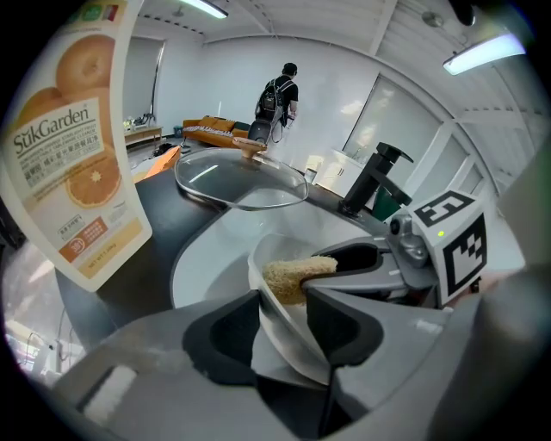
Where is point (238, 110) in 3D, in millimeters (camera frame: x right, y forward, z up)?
(-858, 2205, 2425)

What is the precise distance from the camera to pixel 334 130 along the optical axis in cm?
191.2

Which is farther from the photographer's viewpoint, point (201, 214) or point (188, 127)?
point (188, 127)

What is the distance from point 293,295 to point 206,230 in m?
0.128

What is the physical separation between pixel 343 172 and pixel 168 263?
2276mm

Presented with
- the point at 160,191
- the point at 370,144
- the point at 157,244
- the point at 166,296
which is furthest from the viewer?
the point at 370,144

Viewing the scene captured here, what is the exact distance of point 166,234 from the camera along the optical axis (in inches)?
4.75

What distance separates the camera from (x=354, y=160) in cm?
170.9

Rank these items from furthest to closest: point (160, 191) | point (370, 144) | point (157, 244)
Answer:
point (370, 144), point (160, 191), point (157, 244)

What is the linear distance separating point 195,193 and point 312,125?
8.554 ft

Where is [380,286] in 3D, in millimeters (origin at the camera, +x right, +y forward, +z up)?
(84, 83, -52)

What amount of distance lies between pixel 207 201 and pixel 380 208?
2.448m

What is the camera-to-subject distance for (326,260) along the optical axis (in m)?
0.132

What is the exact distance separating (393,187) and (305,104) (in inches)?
103.76

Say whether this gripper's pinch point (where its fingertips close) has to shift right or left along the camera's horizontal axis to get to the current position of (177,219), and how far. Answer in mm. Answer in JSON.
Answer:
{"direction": "left", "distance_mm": 135}

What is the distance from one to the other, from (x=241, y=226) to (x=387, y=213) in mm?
2375

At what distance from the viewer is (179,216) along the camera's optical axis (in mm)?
144

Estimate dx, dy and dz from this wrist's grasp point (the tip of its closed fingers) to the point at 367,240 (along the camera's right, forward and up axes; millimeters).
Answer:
(107, 37, 31)

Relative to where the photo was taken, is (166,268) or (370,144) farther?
(370,144)

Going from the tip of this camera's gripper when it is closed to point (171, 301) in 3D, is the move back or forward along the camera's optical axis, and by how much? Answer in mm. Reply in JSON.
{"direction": "back", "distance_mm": 26}

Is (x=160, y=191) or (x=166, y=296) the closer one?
(x=166, y=296)

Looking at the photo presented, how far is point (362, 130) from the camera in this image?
1.768 meters

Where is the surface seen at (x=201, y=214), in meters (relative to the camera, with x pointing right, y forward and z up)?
(-0.104, 0.160, 0.011)

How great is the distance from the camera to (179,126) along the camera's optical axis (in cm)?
238.3

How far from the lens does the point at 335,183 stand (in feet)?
6.653

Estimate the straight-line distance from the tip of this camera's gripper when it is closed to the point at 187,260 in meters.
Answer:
0.105

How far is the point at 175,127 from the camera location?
2.318 metres
